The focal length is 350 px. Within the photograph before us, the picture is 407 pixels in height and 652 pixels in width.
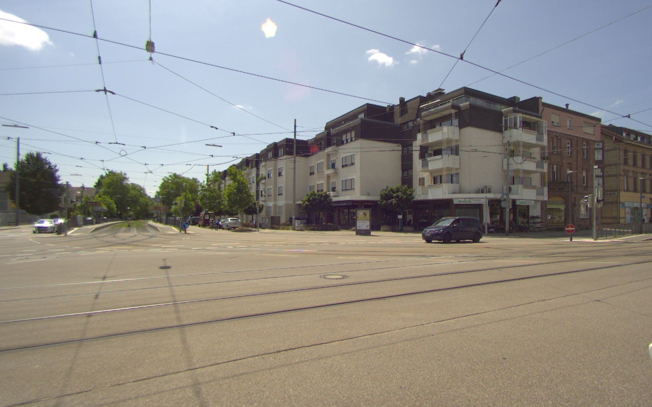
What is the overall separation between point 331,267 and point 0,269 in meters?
8.10

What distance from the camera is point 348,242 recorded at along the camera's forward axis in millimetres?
18479

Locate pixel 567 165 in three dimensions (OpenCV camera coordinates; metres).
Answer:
(30.19, -4.53, 42.81)

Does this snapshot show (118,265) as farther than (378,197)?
No

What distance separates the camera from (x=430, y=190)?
3552 centimetres

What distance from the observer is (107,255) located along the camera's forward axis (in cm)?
1117

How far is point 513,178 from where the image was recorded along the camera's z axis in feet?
122

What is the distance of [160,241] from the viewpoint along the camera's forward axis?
60.0 feet

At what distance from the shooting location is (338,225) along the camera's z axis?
40292mm

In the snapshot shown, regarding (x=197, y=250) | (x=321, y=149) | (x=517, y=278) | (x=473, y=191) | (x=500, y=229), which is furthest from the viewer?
(x=321, y=149)

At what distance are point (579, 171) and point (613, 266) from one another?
42.7 meters

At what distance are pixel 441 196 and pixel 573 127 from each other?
2236 centimetres

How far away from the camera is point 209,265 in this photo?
9.74 meters

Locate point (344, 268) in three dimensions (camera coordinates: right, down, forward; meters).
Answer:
(0.51, 1.70, 9.40)

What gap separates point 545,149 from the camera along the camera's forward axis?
1596 inches

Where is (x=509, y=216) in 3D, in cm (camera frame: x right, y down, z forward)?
(2002, 134, 3731)

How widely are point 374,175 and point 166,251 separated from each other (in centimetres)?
3066

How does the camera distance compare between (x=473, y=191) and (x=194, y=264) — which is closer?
(x=194, y=264)

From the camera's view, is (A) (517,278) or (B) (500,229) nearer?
(A) (517,278)

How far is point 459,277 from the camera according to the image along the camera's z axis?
8.38 meters

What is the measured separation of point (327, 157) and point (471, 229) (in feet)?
85.8

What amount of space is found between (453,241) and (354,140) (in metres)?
22.7

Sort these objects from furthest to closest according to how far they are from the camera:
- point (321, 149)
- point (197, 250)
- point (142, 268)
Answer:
point (321, 149), point (197, 250), point (142, 268)
